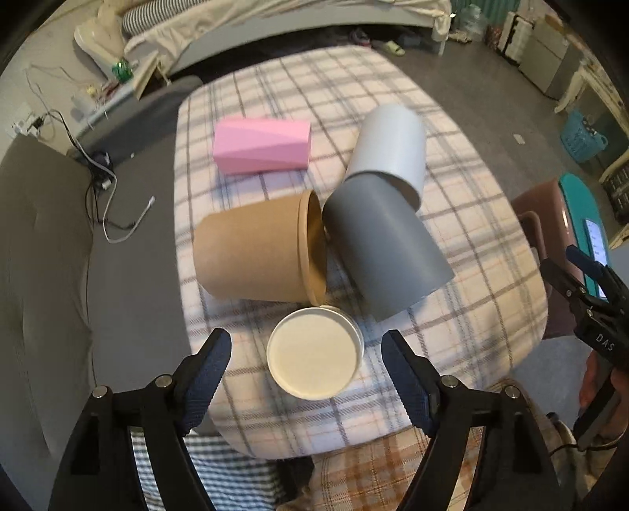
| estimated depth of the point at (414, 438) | 18 cm |
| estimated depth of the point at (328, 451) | 18 cm |
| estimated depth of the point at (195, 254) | 17 cm |
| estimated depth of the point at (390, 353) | 10 cm |
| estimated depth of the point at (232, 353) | 21 cm |
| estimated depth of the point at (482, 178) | 22 cm |
